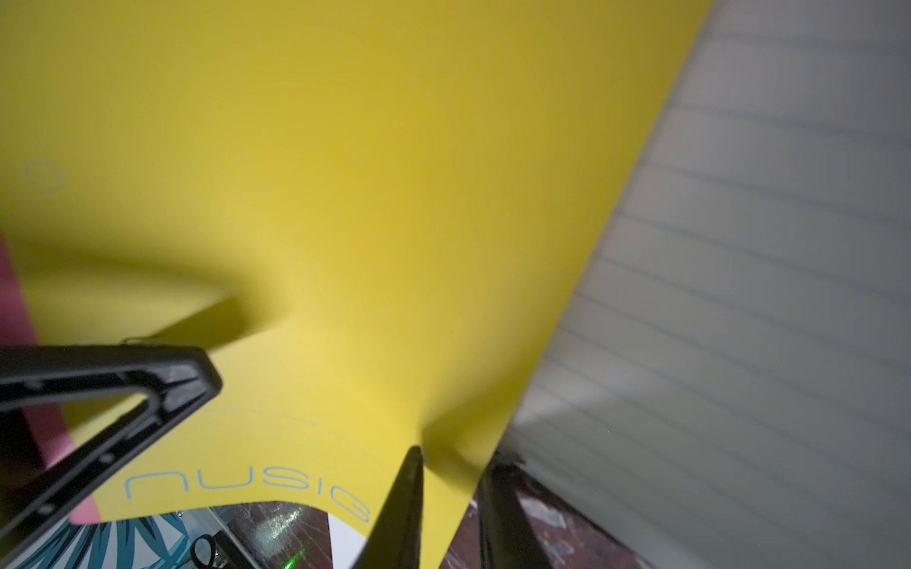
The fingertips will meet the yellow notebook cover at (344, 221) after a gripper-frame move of 2 cm left, 7 cm up and 0 cm forward.
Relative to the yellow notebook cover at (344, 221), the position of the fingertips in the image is lower.
